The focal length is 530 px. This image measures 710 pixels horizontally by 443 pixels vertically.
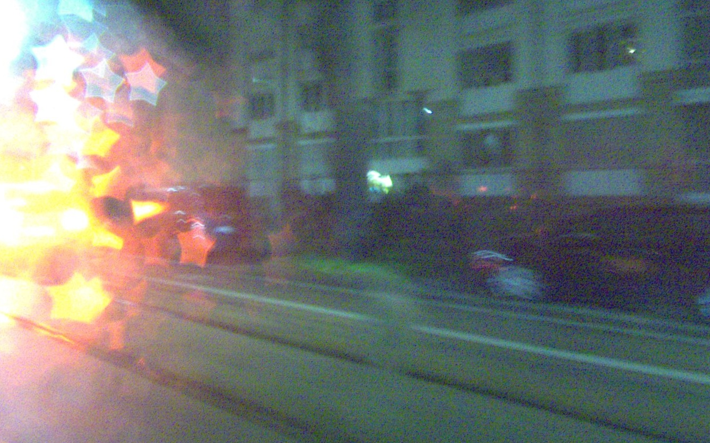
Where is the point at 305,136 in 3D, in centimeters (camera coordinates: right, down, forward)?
(-238, -392, 2488)

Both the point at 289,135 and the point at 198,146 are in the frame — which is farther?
the point at 198,146

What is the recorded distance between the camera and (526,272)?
26.6ft

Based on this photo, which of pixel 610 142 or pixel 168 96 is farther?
pixel 168 96

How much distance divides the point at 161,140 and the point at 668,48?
27134 mm

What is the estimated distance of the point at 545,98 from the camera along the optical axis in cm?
1836

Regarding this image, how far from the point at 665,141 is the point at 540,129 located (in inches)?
140

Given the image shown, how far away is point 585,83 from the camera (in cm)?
1785

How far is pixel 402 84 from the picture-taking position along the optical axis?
21.2m

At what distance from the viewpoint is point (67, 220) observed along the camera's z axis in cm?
1149

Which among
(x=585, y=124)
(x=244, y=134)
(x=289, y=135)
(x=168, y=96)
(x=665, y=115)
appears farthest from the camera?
(x=168, y=96)

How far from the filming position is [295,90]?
82.3 ft

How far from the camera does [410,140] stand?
22105mm

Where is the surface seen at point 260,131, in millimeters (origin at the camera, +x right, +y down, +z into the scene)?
(-4923, -4568, 26896)

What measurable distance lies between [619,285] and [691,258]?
87 cm

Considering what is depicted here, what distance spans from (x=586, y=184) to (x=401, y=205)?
5938 millimetres

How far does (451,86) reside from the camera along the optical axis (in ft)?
66.7

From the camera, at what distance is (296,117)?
25.2m

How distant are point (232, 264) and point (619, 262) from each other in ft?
26.3

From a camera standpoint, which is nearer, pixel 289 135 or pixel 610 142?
pixel 610 142

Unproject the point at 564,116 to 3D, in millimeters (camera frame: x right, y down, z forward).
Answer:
(6861, -3384, 18077)

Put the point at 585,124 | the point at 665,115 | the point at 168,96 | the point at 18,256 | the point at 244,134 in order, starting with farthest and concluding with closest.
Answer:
the point at 168,96
the point at 244,134
the point at 585,124
the point at 665,115
the point at 18,256

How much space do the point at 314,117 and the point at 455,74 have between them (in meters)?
7.26
